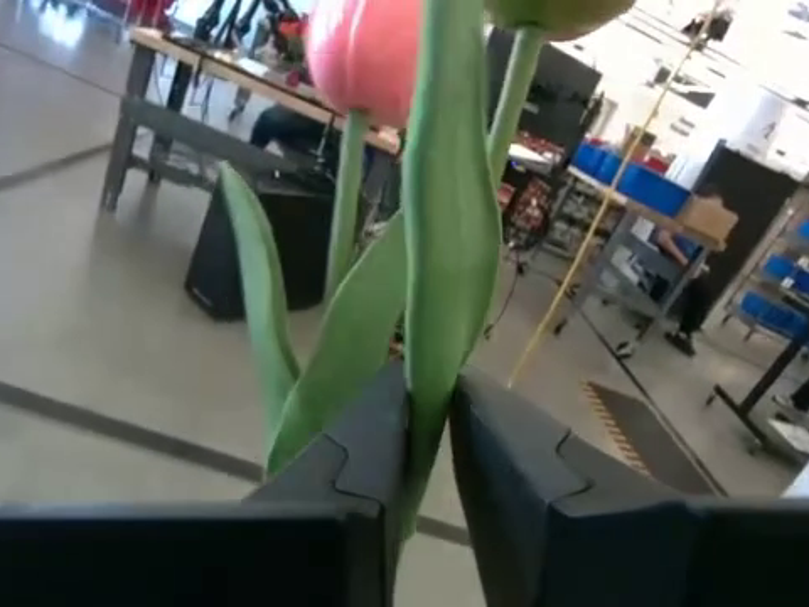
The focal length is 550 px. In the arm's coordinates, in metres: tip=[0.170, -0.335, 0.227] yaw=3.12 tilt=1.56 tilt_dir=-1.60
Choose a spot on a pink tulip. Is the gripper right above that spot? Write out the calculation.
Pink tulip: pixel (444, 253)
Where the gripper would land: (439, 390)
Offset right in the image ≈ -0.013 m
Offset up in the image ≈ -0.005 m (as if seen from straight overhead; perspective puts the point's pixel above the landing spot)
Image right, in the arm's axes = (cos(yaw), sin(yaw)) = (cos(3.12), sin(3.12)) = (-1.000, 0.022)
Image up, in the arm's axes = (-sin(yaw), cos(yaw)) = (-0.022, -1.000)
Move = offset right × image right + offset up × image up = -0.013 × (-1.000, 0.022) + (-0.005) × (-0.022, -1.000) = (0.013, 0.005) m
Target = tip + move = (0.170, -0.335) + (0.013, 0.005) = (0.183, -0.330) m
Distance to move = √(0.013² + 0.005²) = 0.014 m
Lined up (within 0.02 m)? 0.014 < 0.02, so yes
